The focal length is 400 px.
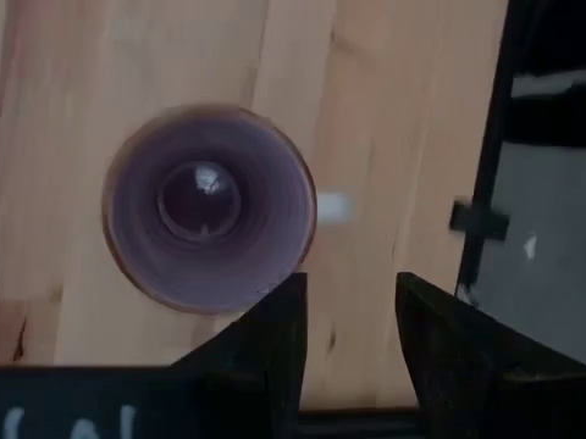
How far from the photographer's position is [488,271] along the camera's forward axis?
1.106 feet

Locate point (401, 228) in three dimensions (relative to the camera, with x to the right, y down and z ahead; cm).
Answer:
(8.6, 0.7, 31.0)

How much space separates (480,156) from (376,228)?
11.5cm

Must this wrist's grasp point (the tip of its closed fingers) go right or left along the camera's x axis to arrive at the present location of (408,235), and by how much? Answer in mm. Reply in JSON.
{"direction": "right", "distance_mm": 75}

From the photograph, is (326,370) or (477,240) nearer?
(326,370)

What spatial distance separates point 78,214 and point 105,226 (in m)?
0.11

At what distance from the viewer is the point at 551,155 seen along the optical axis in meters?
0.36

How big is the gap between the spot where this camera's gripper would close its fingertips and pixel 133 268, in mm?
91

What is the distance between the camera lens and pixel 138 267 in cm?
15.6

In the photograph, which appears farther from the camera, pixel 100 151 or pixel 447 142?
pixel 447 142

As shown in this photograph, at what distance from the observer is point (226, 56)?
10.17 inches

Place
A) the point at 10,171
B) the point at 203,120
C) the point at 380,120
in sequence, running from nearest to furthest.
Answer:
the point at 203,120, the point at 10,171, the point at 380,120

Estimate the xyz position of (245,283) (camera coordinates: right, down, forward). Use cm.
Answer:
(-2.0, 2.7, 16.8)

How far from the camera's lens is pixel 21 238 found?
0.23 m

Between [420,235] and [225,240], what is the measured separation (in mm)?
158

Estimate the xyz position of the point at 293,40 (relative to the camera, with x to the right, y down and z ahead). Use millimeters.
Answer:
(1, -122, 270)

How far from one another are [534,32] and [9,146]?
15.57 inches

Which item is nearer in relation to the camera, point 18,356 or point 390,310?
point 18,356

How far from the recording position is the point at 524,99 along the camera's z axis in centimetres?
33.5

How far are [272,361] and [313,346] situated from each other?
0.25 meters

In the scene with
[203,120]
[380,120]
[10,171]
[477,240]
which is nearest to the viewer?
[203,120]

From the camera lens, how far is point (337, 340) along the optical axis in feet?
0.99

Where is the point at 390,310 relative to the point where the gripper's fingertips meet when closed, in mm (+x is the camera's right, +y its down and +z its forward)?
(61, 53, 206)

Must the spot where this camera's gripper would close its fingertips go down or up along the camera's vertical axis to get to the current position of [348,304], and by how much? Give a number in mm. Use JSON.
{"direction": "down", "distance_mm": 45}

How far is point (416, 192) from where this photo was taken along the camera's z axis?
0.31 m

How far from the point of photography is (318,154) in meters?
0.28

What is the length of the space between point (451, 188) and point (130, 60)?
251mm
